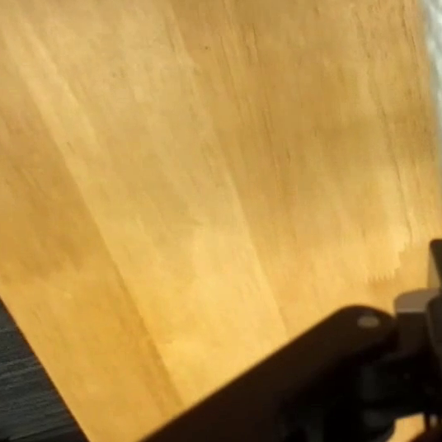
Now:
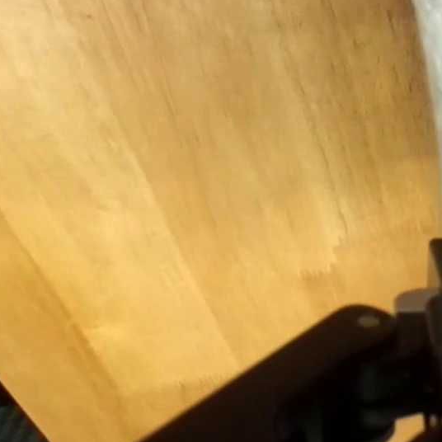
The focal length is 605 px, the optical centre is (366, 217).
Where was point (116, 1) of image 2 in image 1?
[233, 36]
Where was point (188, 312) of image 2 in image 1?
[260, 323]
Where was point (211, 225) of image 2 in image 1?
[291, 236]
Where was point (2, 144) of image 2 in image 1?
[110, 165]
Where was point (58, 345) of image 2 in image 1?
[131, 363]
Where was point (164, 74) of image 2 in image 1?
[266, 99]
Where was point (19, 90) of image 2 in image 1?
[134, 115]
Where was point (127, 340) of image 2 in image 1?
[198, 355]
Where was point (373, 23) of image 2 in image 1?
out of view
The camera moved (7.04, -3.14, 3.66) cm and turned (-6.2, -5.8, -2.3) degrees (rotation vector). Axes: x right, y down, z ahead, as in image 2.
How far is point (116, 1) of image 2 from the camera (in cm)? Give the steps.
In image 1: (233, 36)
Lens distortion: small
Without the rotation = (233, 36) rotated by (6.2, 5.8, 2.3) degrees = (301, -38)
Disparity in x = 301 - 116 = 185 px
Pixels from centre = 301 - 366 = -65 px
Depth = (focal length * move right - pixels from centre * move ahead) / disparity = (605 * 7.04 - (-65) * 3.66) / 185 = (4259.2 - (-237.9)) / 185 = 4497.1 / 185 = 24.3 cm
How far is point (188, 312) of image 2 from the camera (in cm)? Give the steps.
In image 1: (260, 323)
Lens distortion: small
Without the rotation = (260, 323) rotated by (6.2, 5.8, 2.3) degrees = (320, 253)
Disparity in x = 320 - 188 = 132 px
Pixels from centre = 320 - 366 = -46 px
Depth = (focal length * move right - pixels from centre * move ahead) / disparity = (605 * 7.04 - (-46) * 3.66) / 132 = (4259.2 - (-168.36)) / 132 = 4427.56 / 132 = 33.5 cm
